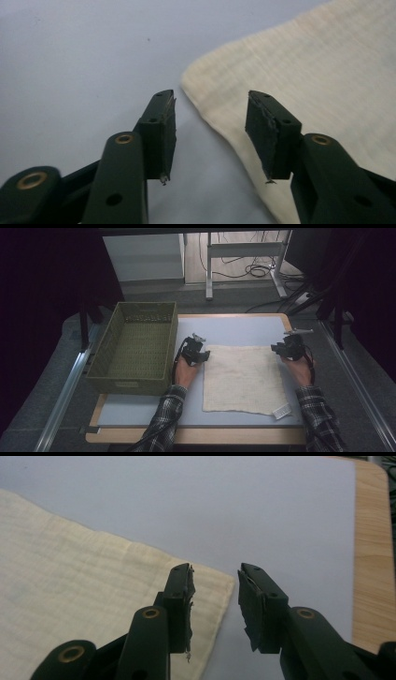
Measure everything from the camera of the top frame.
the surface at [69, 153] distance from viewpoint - 4.7 in
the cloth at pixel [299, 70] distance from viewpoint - 5.9 in
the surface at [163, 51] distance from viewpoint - 6.2 in
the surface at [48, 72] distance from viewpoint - 5.8 in
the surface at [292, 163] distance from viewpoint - 3.2 in
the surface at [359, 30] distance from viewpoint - 6.6 in
